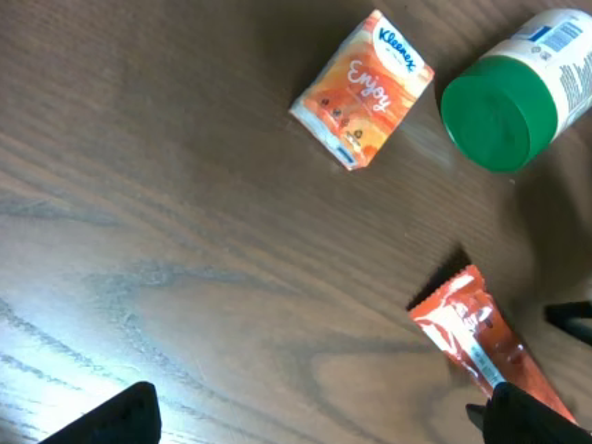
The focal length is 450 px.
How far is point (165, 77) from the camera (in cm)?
23.7
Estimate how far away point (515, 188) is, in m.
0.319
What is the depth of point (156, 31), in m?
0.234
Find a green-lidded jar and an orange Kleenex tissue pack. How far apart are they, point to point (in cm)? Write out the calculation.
Green-lidded jar: at (538, 80), depth ≈ 24.0 cm
Orange Kleenex tissue pack: at (354, 104), depth ≈ 24.1 cm
Gap across the image ≈ 10.1 cm
Depth gap = 24.1 - 24.0 = 0.1 cm
Straight-line distance = sqrt(gap across the image^2 + depth gap^2) = sqrt(10.1^2 + 0.1^2) = 10.1 cm
